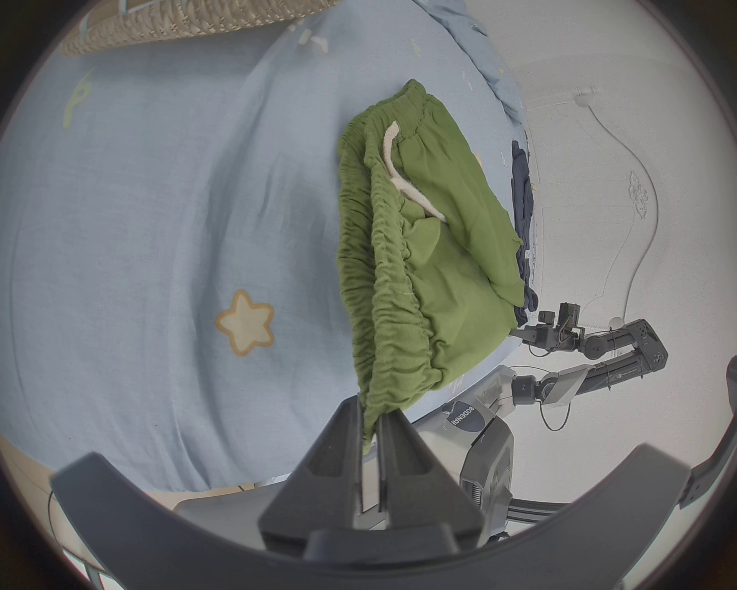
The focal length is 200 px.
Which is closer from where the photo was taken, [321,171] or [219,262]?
[219,262]

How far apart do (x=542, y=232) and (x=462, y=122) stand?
824 mm

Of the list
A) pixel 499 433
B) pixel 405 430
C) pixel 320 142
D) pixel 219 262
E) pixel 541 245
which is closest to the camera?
pixel 405 430

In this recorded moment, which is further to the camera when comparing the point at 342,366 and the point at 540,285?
the point at 540,285

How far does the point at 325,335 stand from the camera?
0.14 metres

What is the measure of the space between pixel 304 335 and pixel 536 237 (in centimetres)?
110.2

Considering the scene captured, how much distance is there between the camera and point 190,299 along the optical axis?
8.4 cm

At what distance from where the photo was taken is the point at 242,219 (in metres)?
0.10

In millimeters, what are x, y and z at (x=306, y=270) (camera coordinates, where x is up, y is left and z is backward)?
(16, 41, -128)

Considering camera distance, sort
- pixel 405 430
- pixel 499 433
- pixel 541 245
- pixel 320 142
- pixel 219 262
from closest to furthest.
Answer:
1. pixel 405 430
2. pixel 219 262
3. pixel 320 142
4. pixel 499 433
5. pixel 541 245

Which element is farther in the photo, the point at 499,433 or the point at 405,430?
the point at 499,433

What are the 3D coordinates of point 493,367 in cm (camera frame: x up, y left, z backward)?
(-19.1, -33.3, -46.1)

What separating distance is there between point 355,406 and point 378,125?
20.0 centimetres

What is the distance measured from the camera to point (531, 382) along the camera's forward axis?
0.42m

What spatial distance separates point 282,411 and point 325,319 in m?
0.07

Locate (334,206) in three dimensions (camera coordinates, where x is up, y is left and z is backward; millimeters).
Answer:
(65, 25, -136)

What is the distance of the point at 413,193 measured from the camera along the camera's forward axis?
0.16 metres

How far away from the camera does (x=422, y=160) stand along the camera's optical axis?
0.525ft

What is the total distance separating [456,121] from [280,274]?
0.36m

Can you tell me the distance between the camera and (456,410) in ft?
0.95

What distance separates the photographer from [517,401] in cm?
43.1

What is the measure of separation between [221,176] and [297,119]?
68 millimetres

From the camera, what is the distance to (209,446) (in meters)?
0.09
